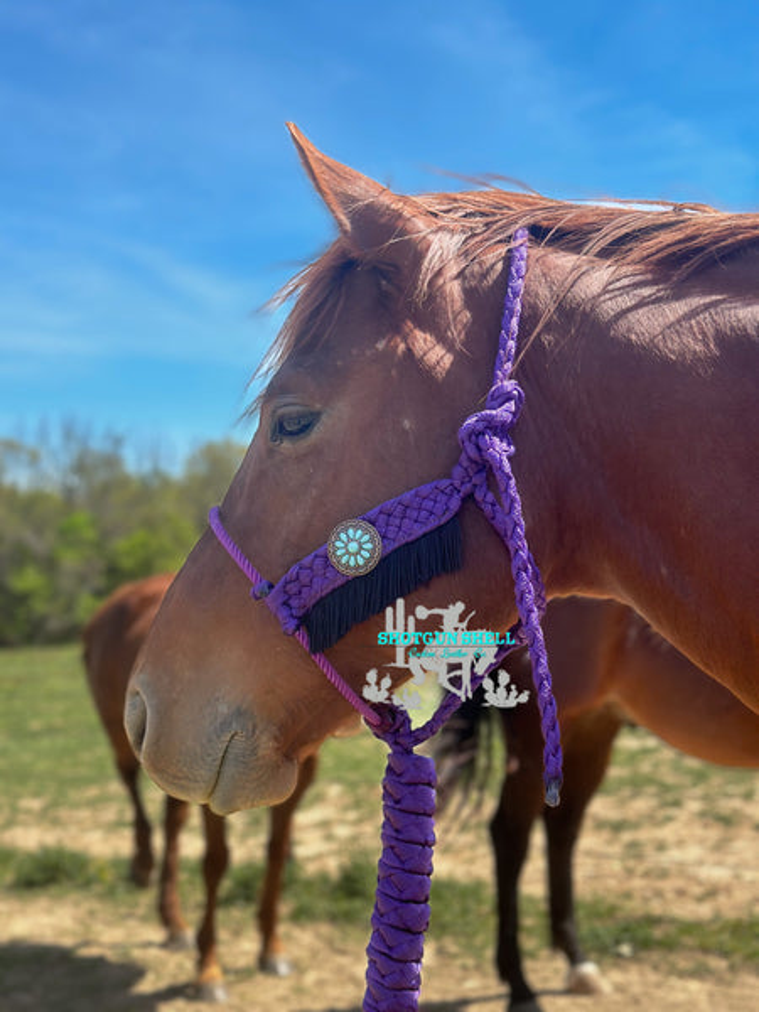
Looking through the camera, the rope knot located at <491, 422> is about 1153 millimeters away.
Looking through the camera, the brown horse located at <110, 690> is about 3362 millimeters away.
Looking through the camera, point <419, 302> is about 1196 millimeters away.
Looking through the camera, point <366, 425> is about 1177 millimeters away.
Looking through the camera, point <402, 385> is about 1183 millimeters away.
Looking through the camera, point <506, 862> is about 2387 millimeters away.
